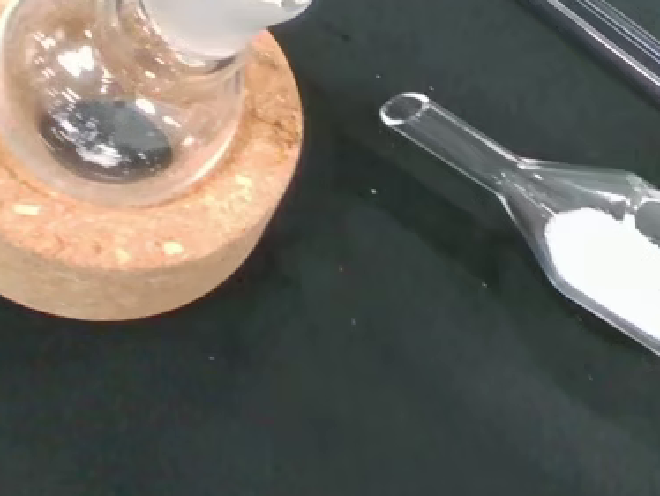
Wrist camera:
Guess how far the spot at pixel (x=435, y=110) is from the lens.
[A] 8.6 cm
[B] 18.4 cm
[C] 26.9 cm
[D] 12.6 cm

C

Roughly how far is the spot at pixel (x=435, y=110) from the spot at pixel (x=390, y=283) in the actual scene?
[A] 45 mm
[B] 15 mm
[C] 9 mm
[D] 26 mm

A

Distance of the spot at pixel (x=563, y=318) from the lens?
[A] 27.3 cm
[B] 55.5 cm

A

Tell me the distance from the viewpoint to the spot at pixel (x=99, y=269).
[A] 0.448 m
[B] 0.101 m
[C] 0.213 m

C

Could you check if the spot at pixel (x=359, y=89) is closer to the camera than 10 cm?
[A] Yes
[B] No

B

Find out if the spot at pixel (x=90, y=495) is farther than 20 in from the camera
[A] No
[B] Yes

A

